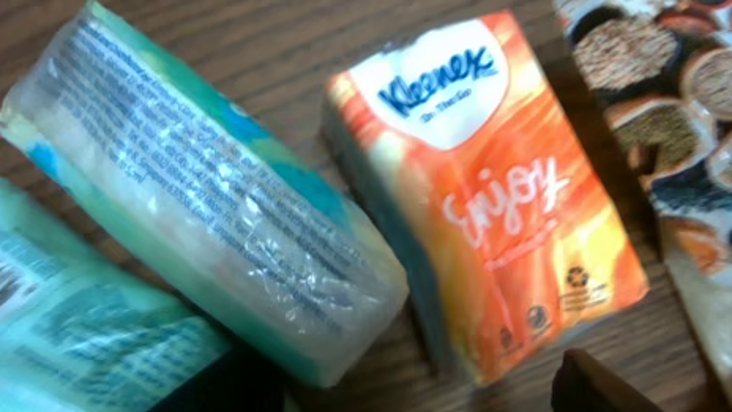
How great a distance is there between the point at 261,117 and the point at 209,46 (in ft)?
0.081

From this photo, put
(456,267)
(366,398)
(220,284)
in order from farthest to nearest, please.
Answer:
(366,398), (456,267), (220,284)

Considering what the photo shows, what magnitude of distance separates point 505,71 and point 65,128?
0.276ft

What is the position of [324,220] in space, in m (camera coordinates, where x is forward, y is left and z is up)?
(0.087, 0.007, -0.002)

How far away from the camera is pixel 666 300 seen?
0.432 feet

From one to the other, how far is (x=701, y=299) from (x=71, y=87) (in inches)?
5.96

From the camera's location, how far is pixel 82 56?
8.8 cm

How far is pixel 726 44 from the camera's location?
9.2cm

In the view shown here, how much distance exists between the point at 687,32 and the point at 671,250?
62 millimetres

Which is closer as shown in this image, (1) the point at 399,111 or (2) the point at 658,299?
(1) the point at 399,111

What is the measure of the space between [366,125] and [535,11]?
0.240 ft

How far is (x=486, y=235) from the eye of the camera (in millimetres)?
104

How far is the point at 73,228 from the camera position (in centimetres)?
13.4

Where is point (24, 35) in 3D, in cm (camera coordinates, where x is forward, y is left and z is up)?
(14.2, 9.0, 4.5)

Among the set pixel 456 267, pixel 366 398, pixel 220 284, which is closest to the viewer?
pixel 220 284

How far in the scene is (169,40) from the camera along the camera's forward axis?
14.2 centimetres

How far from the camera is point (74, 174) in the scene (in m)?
0.086

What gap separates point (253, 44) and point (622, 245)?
0.107 meters

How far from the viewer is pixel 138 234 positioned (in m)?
0.084

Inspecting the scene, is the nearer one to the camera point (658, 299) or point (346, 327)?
point (346, 327)

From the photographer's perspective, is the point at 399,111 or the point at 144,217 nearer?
the point at 144,217

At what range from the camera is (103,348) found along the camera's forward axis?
0.321ft

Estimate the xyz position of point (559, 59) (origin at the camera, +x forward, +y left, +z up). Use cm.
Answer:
(14.1, -5.6, 4.2)
